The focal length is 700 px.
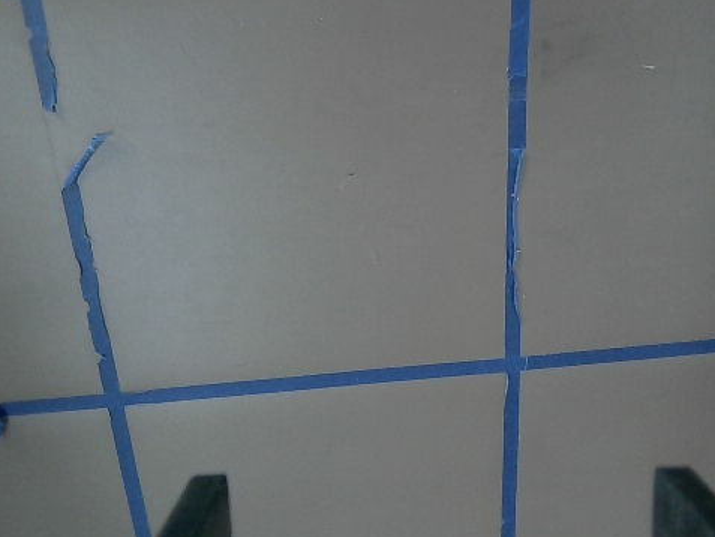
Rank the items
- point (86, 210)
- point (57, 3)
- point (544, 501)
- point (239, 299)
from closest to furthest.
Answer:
point (57, 3) < point (86, 210) < point (239, 299) < point (544, 501)

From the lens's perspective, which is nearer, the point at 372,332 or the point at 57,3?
the point at 57,3

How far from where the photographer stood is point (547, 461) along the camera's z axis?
0.462 m

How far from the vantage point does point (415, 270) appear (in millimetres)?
403

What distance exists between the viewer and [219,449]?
44.4 cm

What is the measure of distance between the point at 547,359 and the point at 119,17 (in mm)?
310

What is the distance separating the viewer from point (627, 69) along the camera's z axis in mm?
364

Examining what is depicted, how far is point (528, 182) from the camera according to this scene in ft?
1.265

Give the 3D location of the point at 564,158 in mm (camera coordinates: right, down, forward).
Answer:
(115, -61, 381)

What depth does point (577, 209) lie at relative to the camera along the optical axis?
393 millimetres

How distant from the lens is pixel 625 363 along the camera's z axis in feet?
1.428

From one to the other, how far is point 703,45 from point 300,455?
336 millimetres

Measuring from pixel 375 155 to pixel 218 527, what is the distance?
26.6cm

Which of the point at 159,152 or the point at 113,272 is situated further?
the point at 113,272

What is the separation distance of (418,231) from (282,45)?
12.6cm

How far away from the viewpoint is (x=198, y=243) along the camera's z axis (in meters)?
0.391

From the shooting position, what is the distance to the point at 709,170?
388 millimetres

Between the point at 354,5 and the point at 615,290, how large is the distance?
0.739ft

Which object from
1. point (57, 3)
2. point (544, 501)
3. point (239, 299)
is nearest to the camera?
point (57, 3)

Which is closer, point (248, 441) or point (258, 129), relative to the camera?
point (258, 129)

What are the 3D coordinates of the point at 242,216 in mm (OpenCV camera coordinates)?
(-64, -29, 386)

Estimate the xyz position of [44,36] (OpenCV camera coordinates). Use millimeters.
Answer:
(-155, -115, 344)

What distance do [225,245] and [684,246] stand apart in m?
0.268
